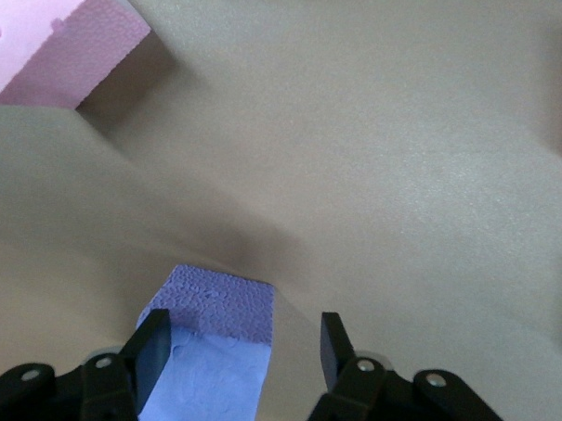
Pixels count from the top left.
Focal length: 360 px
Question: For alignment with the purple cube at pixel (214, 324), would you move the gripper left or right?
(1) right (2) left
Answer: (2) left

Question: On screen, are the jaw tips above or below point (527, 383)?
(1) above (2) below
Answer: (1) above

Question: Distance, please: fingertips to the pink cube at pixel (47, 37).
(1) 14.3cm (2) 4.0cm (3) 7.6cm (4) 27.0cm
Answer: (1) 14.3cm

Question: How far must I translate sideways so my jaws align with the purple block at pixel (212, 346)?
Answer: left 1.3cm

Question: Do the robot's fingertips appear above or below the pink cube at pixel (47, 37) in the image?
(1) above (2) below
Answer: (2) below

